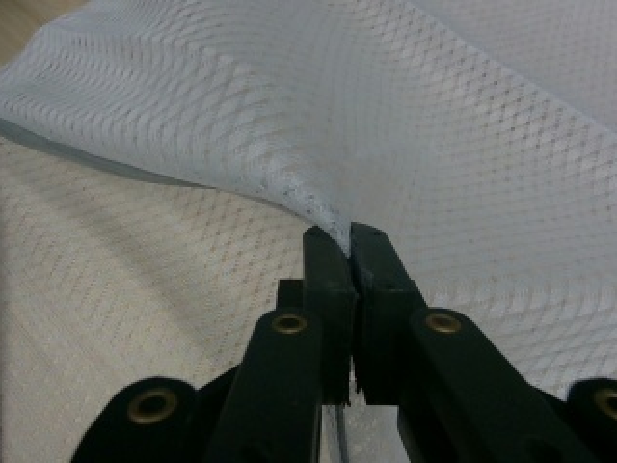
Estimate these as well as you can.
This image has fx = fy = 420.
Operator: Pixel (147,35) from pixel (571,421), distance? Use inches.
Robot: 8.0 inches
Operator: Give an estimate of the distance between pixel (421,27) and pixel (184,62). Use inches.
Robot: 4.8 inches
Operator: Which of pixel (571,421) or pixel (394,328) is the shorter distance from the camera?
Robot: pixel (571,421)
